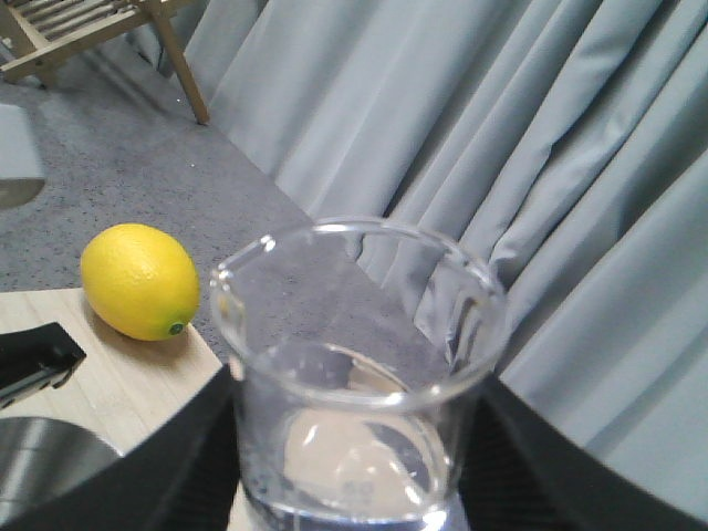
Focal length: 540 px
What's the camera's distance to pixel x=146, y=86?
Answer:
0.851 m.
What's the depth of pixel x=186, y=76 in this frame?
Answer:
0.763 m.
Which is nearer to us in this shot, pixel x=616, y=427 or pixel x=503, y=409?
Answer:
Pixel x=503, y=409.
